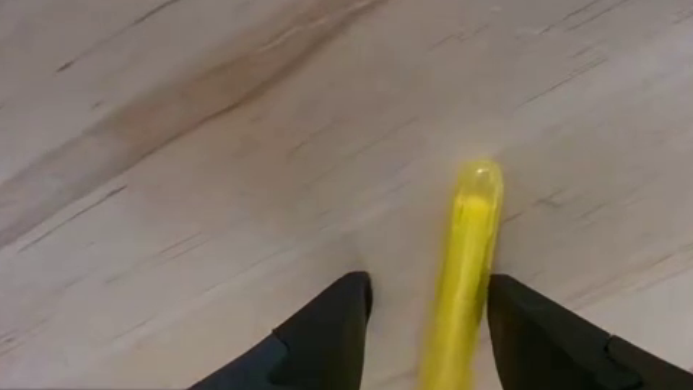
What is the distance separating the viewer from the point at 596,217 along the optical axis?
0.073 meters

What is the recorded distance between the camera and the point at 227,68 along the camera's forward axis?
65 mm

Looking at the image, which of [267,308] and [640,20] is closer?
[640,20]

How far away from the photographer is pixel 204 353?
90 millimetres

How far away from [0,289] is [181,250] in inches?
1.27

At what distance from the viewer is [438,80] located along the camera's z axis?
0.216 feet

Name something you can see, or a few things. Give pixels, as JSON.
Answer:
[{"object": "yellow marker", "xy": [459, 293]}, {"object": "barrel", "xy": [464, 332]}]

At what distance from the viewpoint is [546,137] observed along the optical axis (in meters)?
0.068

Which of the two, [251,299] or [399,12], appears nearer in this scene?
[399,12]

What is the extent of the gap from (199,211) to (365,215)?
0.026 meters

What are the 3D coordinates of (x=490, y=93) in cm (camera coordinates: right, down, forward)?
(2.1, -1.5, 6.6)

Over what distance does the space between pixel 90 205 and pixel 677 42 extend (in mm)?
90

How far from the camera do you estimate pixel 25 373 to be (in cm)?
9.3

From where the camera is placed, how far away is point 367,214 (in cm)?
7.5

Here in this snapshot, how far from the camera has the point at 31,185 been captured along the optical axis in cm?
7.4

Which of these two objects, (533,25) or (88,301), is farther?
(88,301)

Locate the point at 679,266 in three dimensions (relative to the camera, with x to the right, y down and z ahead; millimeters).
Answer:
(58, 12, 75)

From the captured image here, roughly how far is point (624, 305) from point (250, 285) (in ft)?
0.219
